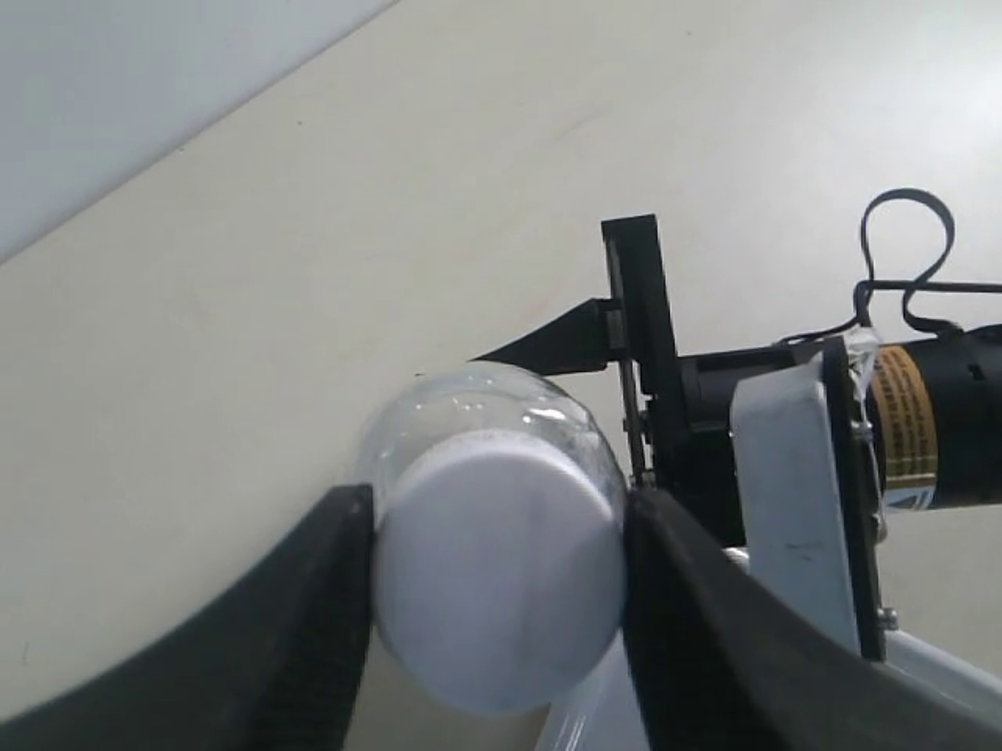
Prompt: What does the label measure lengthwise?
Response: about 5.1 centimetres

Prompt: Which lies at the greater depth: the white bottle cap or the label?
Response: the label

